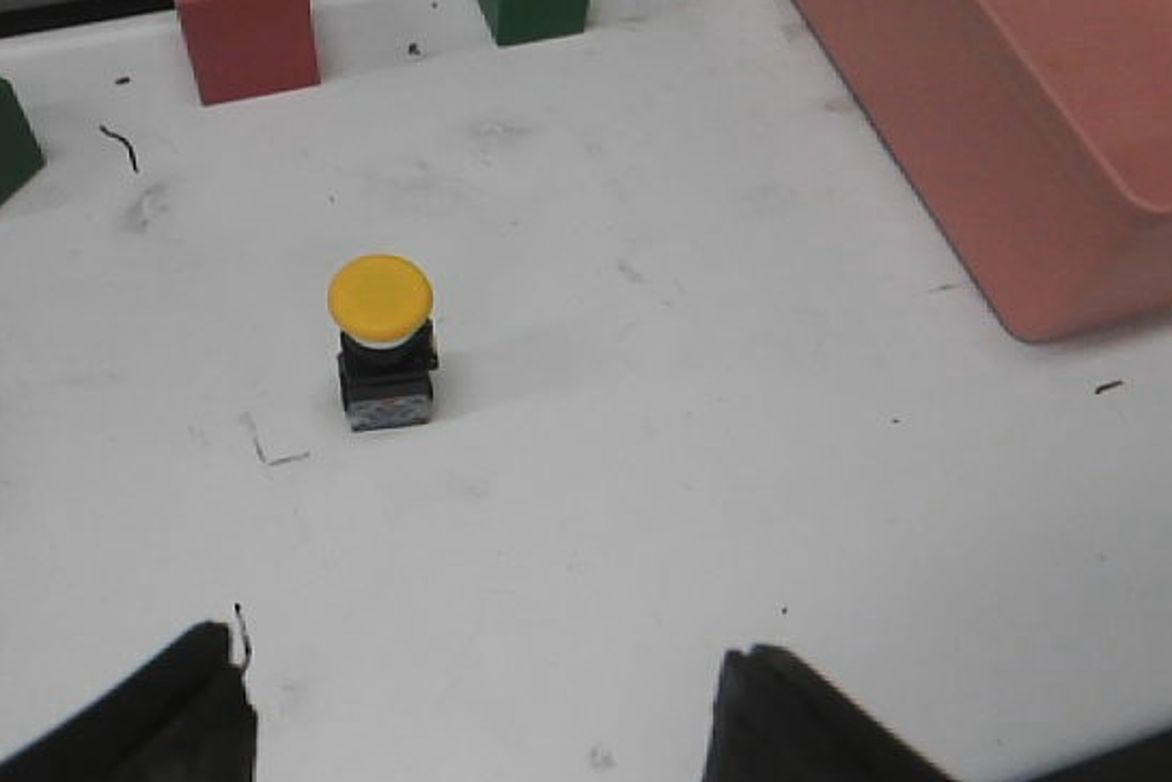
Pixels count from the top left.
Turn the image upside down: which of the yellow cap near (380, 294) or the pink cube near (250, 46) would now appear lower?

the pink cube

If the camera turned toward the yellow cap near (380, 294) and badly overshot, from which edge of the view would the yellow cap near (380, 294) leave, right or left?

right

